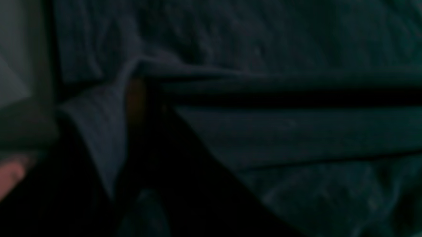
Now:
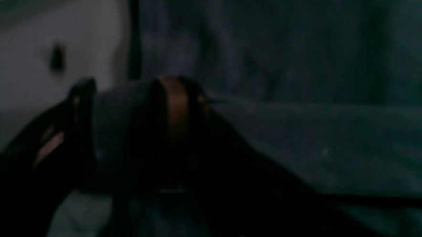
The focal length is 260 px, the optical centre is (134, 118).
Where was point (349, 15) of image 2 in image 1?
out of view
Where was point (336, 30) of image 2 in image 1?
out of view
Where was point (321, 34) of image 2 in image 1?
out of view
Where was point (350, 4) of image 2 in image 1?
out of view
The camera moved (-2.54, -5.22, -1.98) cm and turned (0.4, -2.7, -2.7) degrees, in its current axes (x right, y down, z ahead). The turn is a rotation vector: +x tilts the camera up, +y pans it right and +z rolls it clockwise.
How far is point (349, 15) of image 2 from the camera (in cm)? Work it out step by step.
Match in image 1: out of view, so can't triangulate
Estimated depth ~ 14.6 cm
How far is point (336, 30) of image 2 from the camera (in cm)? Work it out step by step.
Match in image 1: out of view, so can't triangulate
Estimated depth ~ 14.6 cm
